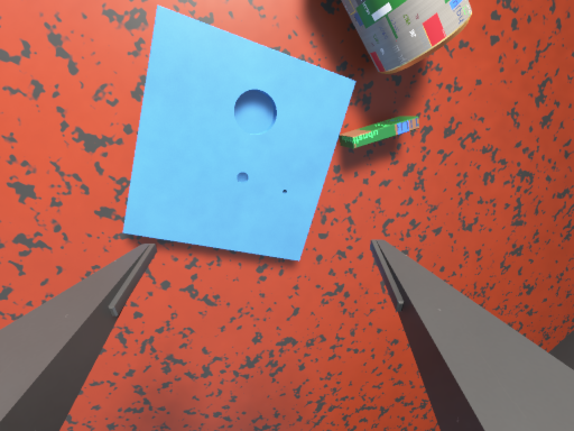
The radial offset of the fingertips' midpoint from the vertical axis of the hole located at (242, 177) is 0.9 centimetres.
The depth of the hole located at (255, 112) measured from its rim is 1.3 centimetres.
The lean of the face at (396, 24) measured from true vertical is 41 degrees.
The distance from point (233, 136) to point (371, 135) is 12.0 centimetres.
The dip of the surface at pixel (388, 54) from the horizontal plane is 72 degrees.
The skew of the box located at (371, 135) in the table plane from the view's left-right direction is 15 degrees.
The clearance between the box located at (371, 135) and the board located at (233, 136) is 0.6 centimetres.
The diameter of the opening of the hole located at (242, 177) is 1.0 centimetres.
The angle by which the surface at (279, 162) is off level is 0 degrees.
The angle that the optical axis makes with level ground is 67 degrees.
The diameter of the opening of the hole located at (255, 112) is 3.6 centimetres.
